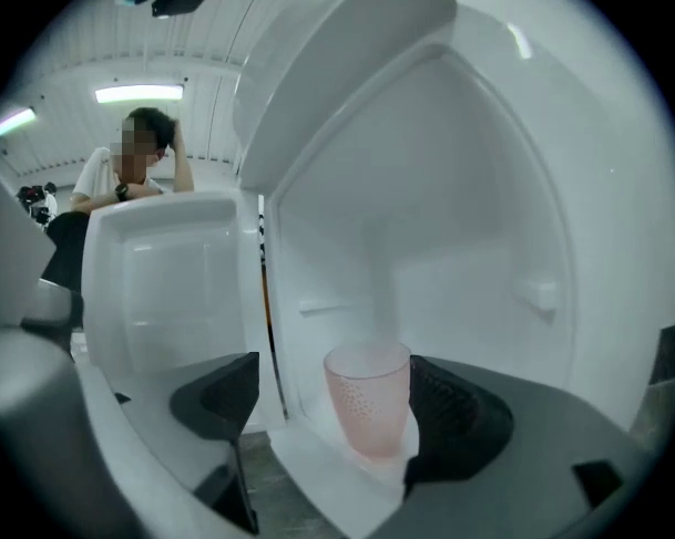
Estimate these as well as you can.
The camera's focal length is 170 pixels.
Comparing how far the point at [239, 179] and the point at [340, 217] are from the camera, the nearer is the point at [239, 179].
Between the point at [227, 190] and the point at [201, 144], the more distant from the lens is the point at [201, 144].
Compared with the point at [464, 245], the point at [197, 186] is farther from the lens by 2055 mm.
The camera is separated from the point at [234, 143] by 2195 mm.
distance from the point at [340, 217] to the point at [239, 179] is roughly 152 mm
